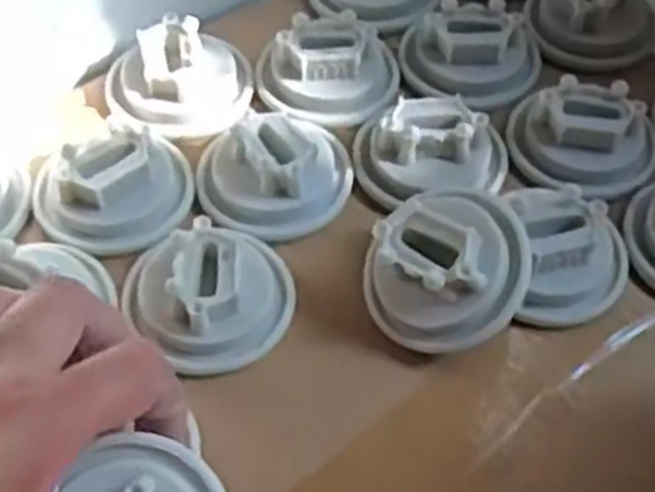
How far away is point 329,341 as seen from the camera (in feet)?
1.25

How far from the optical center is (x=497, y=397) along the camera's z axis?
0.36 metres

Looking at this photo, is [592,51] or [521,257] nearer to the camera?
[521,257]

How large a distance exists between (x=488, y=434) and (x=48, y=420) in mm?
158

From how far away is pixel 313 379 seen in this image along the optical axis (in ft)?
1.22

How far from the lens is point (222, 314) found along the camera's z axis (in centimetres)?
36.8

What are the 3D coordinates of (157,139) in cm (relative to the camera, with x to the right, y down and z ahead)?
(-7.2, -4.5, 42.7)

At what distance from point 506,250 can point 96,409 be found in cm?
15.8

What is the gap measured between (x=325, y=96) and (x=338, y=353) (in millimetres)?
127

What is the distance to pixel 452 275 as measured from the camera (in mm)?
351

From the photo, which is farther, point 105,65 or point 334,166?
point 105,65

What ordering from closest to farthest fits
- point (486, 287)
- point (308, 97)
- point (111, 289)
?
1. point (486, 287)
2. point (111, 289)
3. point (308, 97)

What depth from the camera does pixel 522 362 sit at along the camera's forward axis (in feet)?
1.22

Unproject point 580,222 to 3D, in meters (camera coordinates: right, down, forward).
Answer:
(0.099, -0.009, 0.387)

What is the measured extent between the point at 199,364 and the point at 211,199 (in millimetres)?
79

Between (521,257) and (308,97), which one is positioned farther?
(308,97)

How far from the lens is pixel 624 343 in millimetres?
376

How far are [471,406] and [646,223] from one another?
109mm

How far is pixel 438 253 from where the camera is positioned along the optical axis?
376mm

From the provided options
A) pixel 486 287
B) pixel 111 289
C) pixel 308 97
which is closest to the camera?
pixel 486 287

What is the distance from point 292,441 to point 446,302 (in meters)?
0.07

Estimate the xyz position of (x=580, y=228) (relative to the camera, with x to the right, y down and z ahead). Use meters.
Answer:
(0.099, -0.007, 0.387)

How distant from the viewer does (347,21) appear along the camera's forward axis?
452 millimetres
